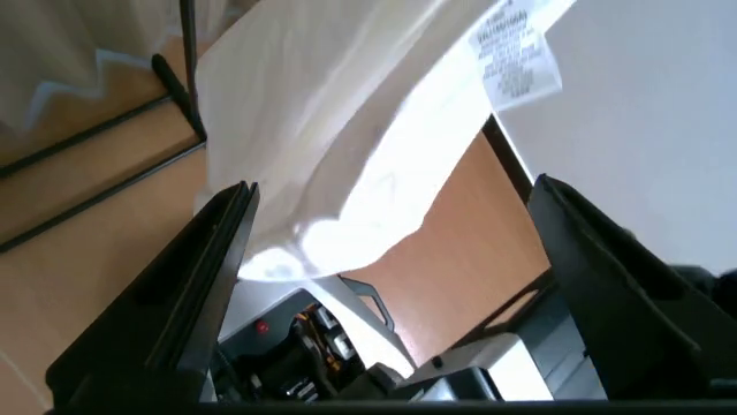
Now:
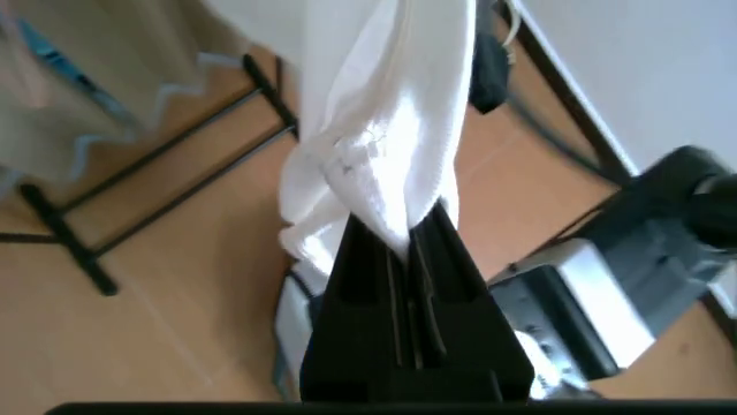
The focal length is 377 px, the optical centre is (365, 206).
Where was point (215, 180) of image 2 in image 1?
[109, 197]
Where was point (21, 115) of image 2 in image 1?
out of view
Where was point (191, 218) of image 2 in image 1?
[73, 241]
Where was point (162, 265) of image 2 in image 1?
[29, 299]
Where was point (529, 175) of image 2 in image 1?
[454, 206]
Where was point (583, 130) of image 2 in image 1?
[505, 165]
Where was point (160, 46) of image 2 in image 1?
[34, 36]
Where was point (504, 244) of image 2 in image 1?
[428, 275]
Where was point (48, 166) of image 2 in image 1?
out of view
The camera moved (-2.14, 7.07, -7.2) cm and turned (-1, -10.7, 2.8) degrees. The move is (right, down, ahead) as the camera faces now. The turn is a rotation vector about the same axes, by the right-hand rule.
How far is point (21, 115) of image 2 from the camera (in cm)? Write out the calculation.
In image 1: out of view, so can't triangulate
Depth by eye ≈ 88.1 cm
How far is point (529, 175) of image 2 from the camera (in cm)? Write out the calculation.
In image 1: (454, 206)
Lens distortion: small
With the camera's turn undone = (454, 206) rotated by (1, 10.7, -2.8) degrees = (532, 193)
Disparity in y = 193 − 175 = 18 px
Pixels from centre = 193 − 206 = -13 px
Depth = (focal length × move down − pixels from centre × move ahead) / disparity = (377 × 7.07 − (-13) × (-7.2)) / 18 = (2665.39 − 93.6) / 18 = 2571.79 / 18 = 142.9 cm
